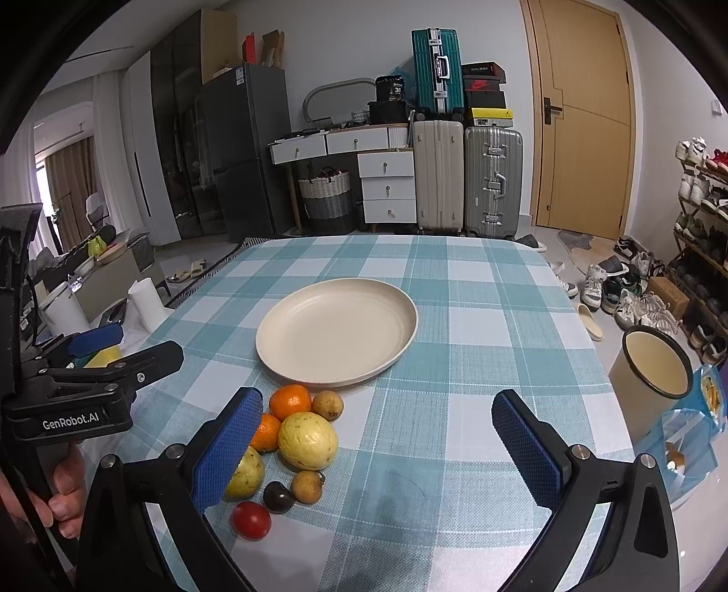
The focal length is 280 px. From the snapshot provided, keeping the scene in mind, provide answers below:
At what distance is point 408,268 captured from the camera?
526 mm

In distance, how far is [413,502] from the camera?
0.20 metres

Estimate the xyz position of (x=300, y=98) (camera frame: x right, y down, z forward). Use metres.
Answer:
(-0.678, -1.914, 1.845)

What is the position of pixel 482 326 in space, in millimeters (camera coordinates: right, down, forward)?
(149, 16, 380)

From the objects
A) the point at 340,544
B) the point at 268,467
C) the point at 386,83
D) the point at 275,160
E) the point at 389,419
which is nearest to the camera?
the point at 340,544

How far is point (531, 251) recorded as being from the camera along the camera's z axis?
1.885ft

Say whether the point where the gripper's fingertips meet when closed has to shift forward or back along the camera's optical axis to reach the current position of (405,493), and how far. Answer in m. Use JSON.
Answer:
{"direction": "forward", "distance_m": 0.077}

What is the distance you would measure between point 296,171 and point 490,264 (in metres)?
2.04

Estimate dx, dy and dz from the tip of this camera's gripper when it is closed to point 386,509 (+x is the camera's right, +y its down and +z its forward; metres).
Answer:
(0.007, 0.127, 0.066)

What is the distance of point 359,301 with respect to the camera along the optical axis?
427 mm

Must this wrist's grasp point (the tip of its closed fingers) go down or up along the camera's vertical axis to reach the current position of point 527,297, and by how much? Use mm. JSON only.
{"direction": "up", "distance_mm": 68}

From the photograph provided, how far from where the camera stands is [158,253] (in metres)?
2.50

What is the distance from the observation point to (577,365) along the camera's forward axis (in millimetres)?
300

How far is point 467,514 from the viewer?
7.26 inches

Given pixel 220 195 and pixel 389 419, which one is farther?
pixel 220 195

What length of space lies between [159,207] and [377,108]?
2697mm

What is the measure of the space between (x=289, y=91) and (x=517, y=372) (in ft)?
8.99

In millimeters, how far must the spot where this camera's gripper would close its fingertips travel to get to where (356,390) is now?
179

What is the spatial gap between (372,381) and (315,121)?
2.45m

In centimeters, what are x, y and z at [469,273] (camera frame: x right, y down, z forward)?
(17.2, -7.8, 50.1)

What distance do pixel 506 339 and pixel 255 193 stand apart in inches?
88.32

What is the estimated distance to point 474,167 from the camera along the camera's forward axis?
160.2 cm

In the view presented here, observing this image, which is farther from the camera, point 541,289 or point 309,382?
point 541,289

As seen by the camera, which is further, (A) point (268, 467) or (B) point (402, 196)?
(B) point (402, 196)

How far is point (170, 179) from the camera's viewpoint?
7.100 feet

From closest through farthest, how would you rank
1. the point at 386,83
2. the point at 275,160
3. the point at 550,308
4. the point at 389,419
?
the point at 389,419 < the point at 550,308 < the point at 386,83 < the point at 275,160

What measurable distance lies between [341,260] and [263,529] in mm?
509
